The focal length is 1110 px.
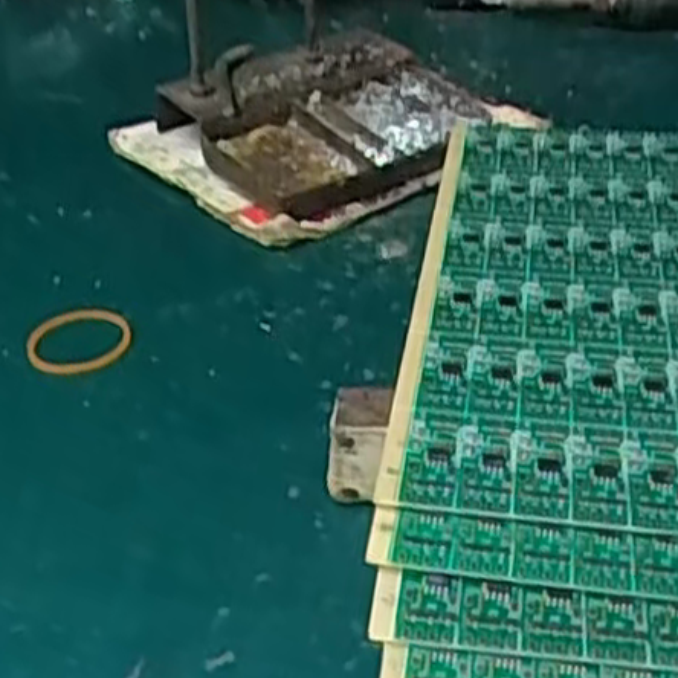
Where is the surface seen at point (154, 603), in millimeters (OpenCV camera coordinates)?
(-46, 66, 275)

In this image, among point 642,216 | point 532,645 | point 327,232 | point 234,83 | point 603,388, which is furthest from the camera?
point 234,83

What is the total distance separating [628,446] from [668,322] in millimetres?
53

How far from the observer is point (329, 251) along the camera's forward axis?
415 millimetres

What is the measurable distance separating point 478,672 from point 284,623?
7.8 centimetres

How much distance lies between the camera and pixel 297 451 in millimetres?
321

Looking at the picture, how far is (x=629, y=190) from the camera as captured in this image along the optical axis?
348 millimetres

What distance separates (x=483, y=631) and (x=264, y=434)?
0.436ft

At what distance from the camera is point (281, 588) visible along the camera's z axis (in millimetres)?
279

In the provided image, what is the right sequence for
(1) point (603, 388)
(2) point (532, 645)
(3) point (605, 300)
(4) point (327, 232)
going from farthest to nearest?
(4) point (327, 232)
(3) point (605, 300)
(1) point (603, 388)
(2) point (532, 645)

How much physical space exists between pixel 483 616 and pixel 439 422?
0.05 meters

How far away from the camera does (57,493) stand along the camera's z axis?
308 mm

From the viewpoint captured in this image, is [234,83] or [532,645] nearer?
[532,645]

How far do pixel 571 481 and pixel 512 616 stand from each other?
3.7cm

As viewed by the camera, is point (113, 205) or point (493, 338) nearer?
point (493, 338)

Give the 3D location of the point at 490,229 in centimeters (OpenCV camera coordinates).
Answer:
(4.5, -3.2, 32.9)

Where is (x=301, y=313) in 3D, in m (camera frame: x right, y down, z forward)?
(-0.013, -0.009, 0.381)

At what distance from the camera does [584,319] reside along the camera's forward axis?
0.29 meters

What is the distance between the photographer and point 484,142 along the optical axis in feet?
1.25

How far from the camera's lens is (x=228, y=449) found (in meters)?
0.32

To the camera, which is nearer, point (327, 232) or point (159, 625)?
point (159, 625)

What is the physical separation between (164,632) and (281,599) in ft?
0.10

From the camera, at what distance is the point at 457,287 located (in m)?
0.30
